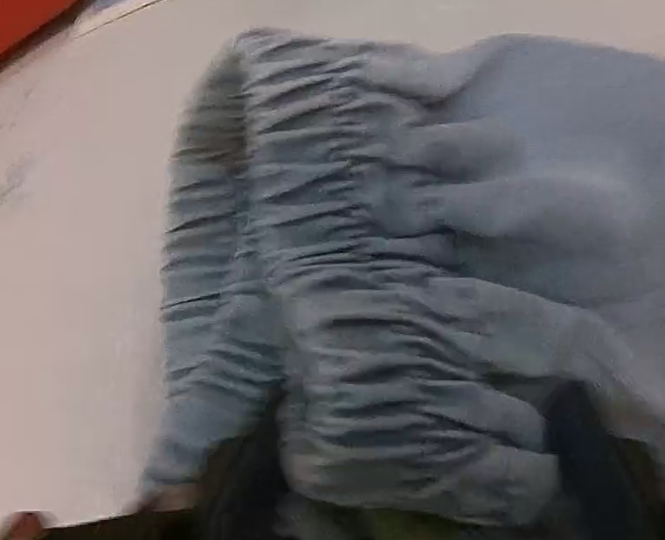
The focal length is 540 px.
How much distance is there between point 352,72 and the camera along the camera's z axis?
0.109 meters

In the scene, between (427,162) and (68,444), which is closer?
(427,162)

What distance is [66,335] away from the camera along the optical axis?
189 mm

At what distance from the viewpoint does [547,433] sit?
9.6cm

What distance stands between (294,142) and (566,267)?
0.065 meters

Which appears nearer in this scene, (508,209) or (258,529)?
(258,529)

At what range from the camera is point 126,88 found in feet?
0.770

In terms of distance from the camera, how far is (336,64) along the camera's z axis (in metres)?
0.109

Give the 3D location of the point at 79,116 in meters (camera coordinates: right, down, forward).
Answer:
(-0.128, -0.073, 0.238)

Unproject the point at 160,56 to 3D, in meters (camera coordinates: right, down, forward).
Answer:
(-0.087, -0.101, 0.237)

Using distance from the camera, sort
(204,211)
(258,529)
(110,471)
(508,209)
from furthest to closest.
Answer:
(110,471) → (204,211) → (508,209) → (258,529)

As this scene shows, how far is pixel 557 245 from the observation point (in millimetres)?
111

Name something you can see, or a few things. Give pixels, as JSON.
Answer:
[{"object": "light blue trousers", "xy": [650, 238]}]

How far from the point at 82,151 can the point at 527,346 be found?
0.692ft

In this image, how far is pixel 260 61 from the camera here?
4.27 inches

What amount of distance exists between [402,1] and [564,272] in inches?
5.93

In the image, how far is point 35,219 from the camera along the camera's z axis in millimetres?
219

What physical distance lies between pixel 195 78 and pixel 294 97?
135 mm
